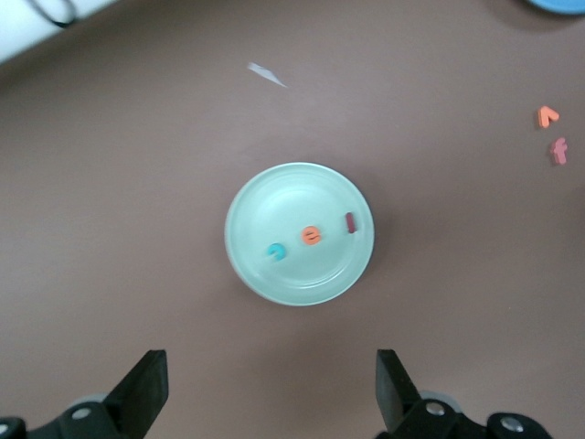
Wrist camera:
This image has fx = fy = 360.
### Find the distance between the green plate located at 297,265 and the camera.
The depth is 0.501 metres.

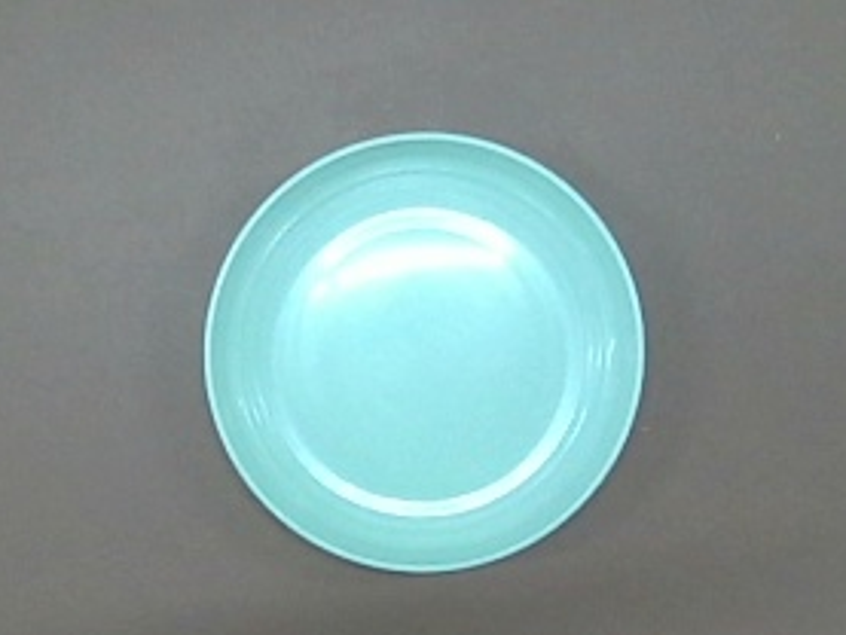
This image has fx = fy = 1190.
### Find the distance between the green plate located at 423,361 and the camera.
The depth is 0.550 metres.

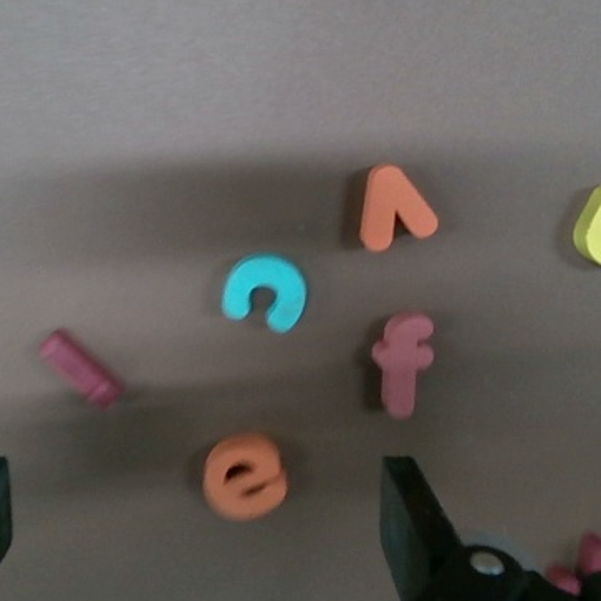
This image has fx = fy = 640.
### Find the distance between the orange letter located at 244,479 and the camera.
The depth is 0.205 metres.

